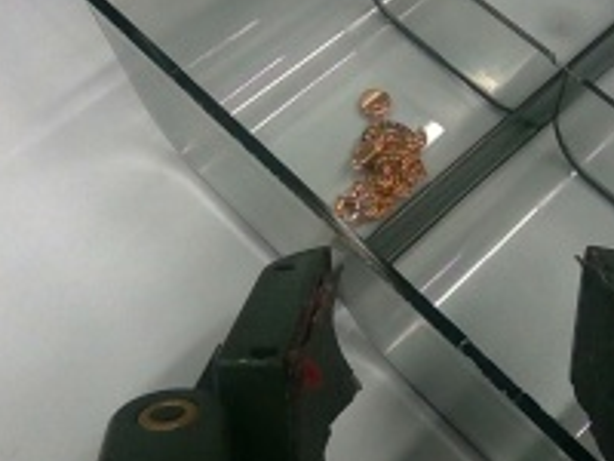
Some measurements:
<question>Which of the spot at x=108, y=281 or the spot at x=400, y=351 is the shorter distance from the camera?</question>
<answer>The spot at x=400, y=351.</answer>
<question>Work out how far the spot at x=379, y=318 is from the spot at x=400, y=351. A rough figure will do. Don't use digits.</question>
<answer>Ten millimetres.</answer>
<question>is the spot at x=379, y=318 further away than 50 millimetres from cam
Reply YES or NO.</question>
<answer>YES.</answer>
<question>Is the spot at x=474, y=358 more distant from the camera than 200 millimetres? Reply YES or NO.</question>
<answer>NO.</answer>
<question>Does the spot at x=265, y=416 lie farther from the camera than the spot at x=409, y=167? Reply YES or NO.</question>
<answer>NO.</answer>
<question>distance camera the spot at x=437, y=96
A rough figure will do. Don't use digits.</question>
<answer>One hundred fifty-six millimetres.</answer>
